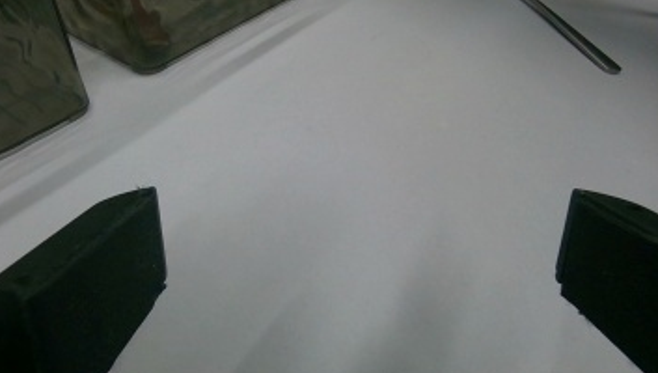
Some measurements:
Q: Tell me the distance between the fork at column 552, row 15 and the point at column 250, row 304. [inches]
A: 13.0 inches
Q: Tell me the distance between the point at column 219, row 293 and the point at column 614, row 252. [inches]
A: 4.6 inches
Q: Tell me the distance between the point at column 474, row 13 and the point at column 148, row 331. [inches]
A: 12.5 inches
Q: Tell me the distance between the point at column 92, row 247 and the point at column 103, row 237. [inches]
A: 0.1 inches
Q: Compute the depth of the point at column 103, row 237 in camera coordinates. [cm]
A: Approximately 6.5 centimetres.
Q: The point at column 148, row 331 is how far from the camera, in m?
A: 0.130 metres from the camera.
